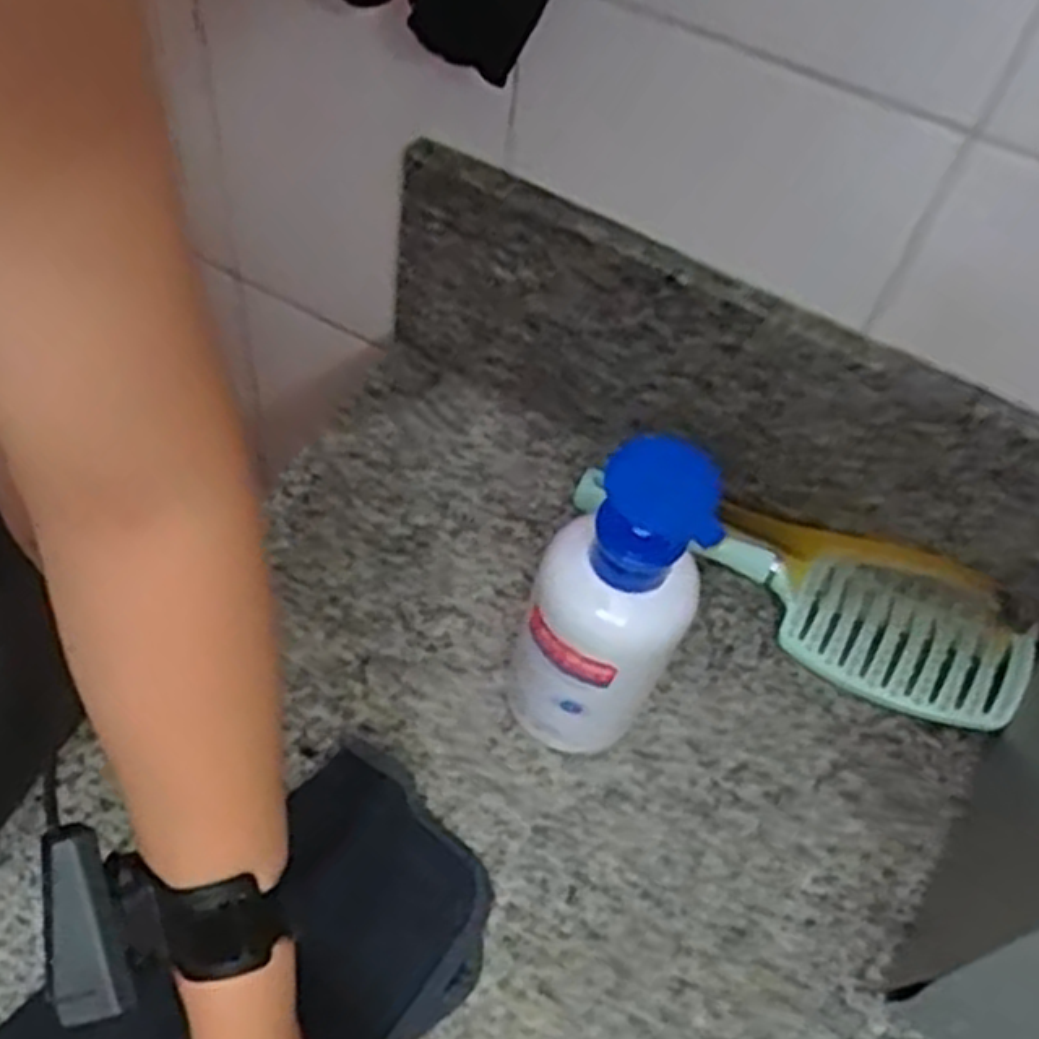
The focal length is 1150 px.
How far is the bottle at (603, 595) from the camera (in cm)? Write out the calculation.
Edges: (691, 443), (540, 744)
True size ≈ 15.3 cm
Size in the image = √((691 − 540)² + (744 − 443)²) = 337 px
Depth = focal length × true size ÷ size in the image = 1150 × 15.3 ÷ 337 = 52.2 cm
